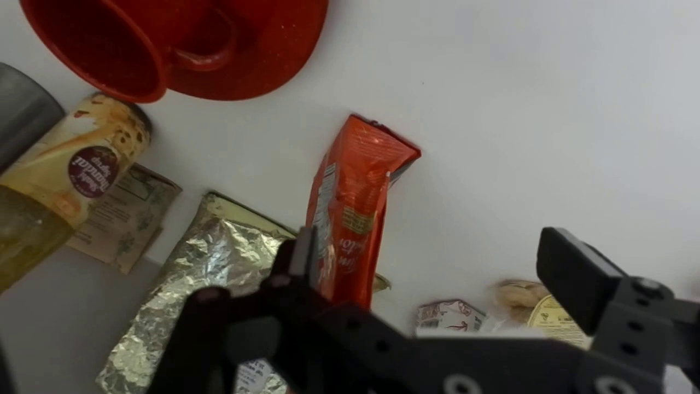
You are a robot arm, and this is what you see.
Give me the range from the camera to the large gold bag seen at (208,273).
49.1 cm
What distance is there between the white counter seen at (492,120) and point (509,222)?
13.2 cm
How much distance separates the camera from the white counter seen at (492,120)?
31.8 cm
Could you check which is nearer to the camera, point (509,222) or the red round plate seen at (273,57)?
The red round plate seen at (273,57)
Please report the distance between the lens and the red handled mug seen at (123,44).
29.2 cm
